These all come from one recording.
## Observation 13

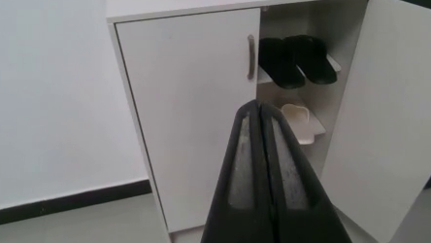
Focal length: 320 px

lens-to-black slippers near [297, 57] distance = 88.2 cm
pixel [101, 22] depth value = 86.4 cm
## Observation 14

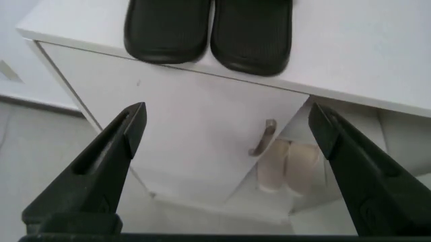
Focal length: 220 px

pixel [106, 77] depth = 25.5 cm
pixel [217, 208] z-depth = 89.1 cm
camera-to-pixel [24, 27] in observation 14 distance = 21.9 cm
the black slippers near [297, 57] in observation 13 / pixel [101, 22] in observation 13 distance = 53.9 cm
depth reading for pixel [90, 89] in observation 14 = 27.9 cm
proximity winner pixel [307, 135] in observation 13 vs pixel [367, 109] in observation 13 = pixel [367, 109] in observation 13
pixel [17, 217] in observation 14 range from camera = 88.5 cm
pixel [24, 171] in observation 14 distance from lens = 98.3 cm
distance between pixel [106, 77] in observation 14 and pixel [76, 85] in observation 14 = 5.5 cm
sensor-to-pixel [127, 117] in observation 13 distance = 107.3 cm
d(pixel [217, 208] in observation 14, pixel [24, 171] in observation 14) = 87.8 cm
